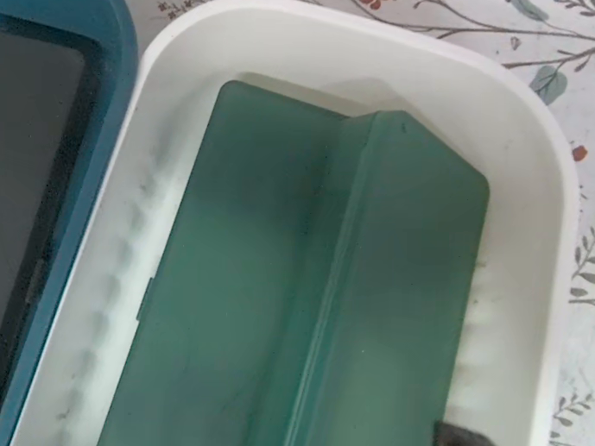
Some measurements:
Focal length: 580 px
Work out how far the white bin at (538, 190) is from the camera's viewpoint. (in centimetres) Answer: 24.0 centimetres
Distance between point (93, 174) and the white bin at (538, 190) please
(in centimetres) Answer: 16.5 centimetres
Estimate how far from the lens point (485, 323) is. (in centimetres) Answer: 25.5 centimetres
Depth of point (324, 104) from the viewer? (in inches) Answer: 10.4 inches
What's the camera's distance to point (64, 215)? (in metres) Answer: 0.247 metres
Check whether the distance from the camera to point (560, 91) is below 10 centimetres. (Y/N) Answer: N
